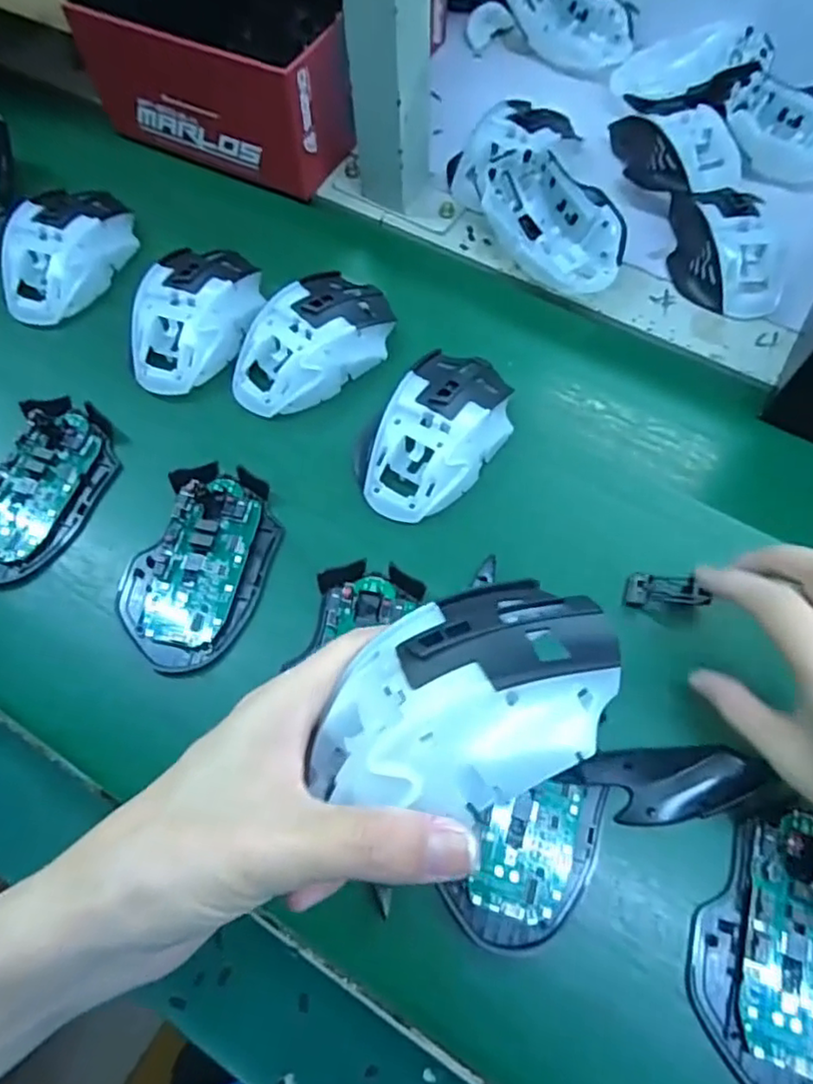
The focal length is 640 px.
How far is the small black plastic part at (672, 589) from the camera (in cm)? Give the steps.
Opposite edges: (623, 594), (710, 594)
Actual size ≈ 4.7 cm
Size in pixels = 710 - 623 = 87 px
Depth = focal length * actual size / size in pixels = 640 * 4.7 / 87 = 34.6 cm
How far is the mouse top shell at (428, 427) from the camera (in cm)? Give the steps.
Opposite edges: (489, 362), (375, 512)
Actual size ≈ 11.0 cm
Size in pixels = sqrt((489 - 375)^2 + (512 - 362)^2) = 188 px
Depth = focal length * actual size / size in pixels = 640 * 11.0 / 188 = 37.4 cm
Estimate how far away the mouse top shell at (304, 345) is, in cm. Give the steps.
Opposite edges: (233, 396), (381, 291)
Actual size ≈ 11.5 cm
Size in pixels = sqrt((381 - 233)^2 + (396 - 291)^2) = 181 px
Depth = focal length * actual size / size in pixels = 640 * 11.5 / 181 = 40.7 cm
